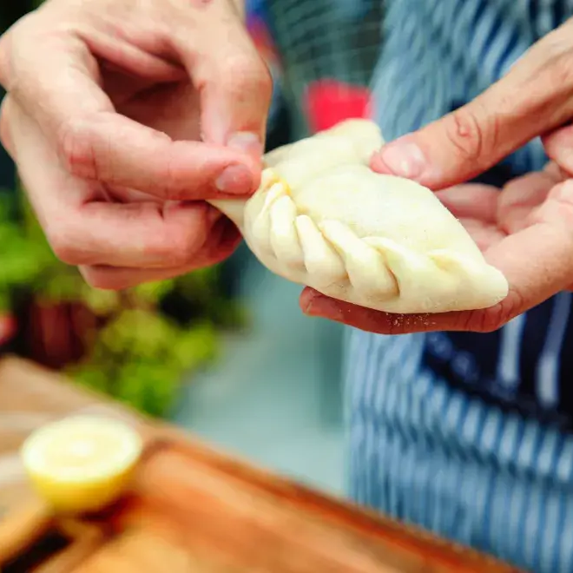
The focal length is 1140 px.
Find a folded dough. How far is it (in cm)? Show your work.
Position in the image: (362, 229)
Edge pixels: (260, 182), (503, 297)
Size in pixels = sqrt((503 - 260)^2 + (297 - 182)^2) = 269 px
Real size ≈ 9.8 cm
Depth = focal length * real size / size in pixels = 1140 * 9.8 / 269 = 41.5 cm
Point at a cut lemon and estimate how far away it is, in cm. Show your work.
Position in the image: (81, 462)
Edge pixels: (27, 472), (141, 451)
Size in pixels = sqrt((141 - 27)^2 + (472 - 451)^2) = 116 px
Real size ≈ 5.8 cm
Depth = focal length * real size / size in pixels = 1140 * 5.8 / 116 = 57.0 cm
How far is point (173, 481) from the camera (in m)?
0.585
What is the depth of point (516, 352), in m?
0.509
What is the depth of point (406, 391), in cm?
54.9
